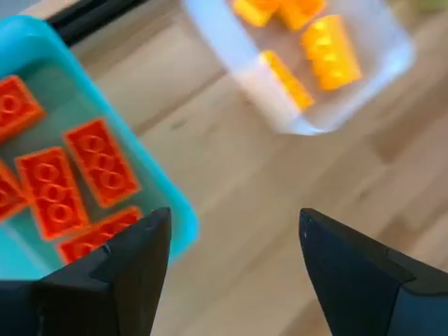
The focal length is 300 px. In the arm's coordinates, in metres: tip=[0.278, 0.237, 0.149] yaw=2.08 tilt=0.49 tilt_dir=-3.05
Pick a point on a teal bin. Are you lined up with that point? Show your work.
Teal bin: pixel (164, 195)
Spot straight below the gripper: (195, 212)
Offset right in the image ≈ -0.020 m
Offset up in the image ≈ 0.013 m
Image right, in the arm's axes = (cos(yaw), sin(yaw)) = (cos(2.08), sin(2.08)) = (-0.487, 0.873)
Image up, in the arm's axes = (-sin(yaw), cos(yaw)) = (-0.873, -0.487)
Move = offset right × image right + offset up × image up = -0.020 × (-0.487, 0.873) + 0.013 × (-0.873, -0.487) = (-0.002, -0.024) m
Target = tip + move = (0.278, 0.237) + (-0.002, -0.024) = (0.276, 0.213) m
Length of the move = √((-0.002)² + (-0.024)²) = 0.024 m
Lined up (within 0.02 m)? 0.024 ≥ 0.02, so no
